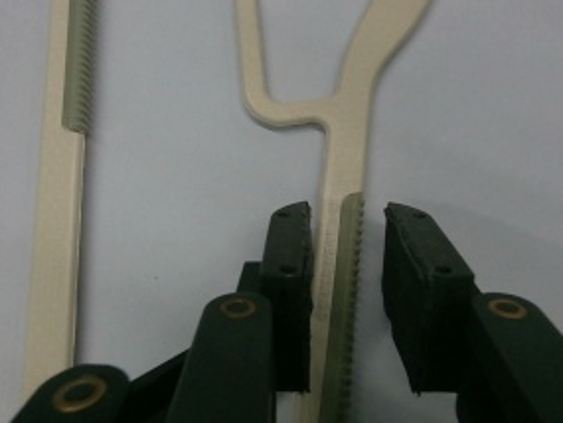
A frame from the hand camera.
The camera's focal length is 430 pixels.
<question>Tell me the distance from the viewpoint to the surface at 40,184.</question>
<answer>About 12 centimetres from the camera.</answer>
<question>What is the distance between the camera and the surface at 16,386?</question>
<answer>I'd estimate 10 centimetres.</answer>
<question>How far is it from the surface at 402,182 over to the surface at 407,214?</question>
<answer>approx 3 centimetres</answer>
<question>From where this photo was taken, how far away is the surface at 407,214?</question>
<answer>It's roughly 8 centimetres from the lens.</answer>
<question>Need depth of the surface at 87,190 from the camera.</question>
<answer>12 centimetres or so.</answer>
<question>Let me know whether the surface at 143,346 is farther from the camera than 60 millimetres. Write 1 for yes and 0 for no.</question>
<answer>1</answer>
